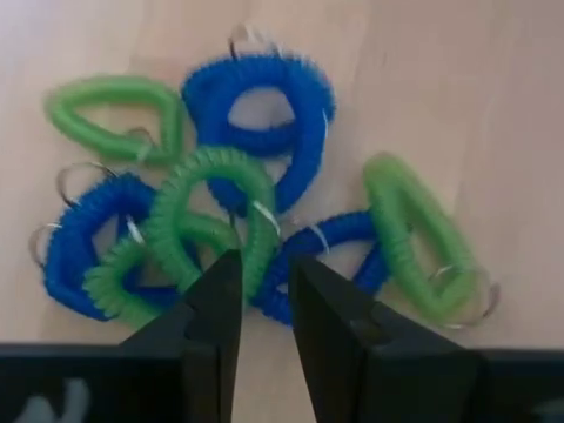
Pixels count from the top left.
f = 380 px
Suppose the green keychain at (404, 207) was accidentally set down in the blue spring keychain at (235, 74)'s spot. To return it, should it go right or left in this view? right
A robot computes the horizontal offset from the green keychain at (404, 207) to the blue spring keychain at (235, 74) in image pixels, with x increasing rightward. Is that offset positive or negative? negative
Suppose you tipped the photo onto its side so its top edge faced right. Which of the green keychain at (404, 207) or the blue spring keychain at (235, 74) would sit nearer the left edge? the green keychain
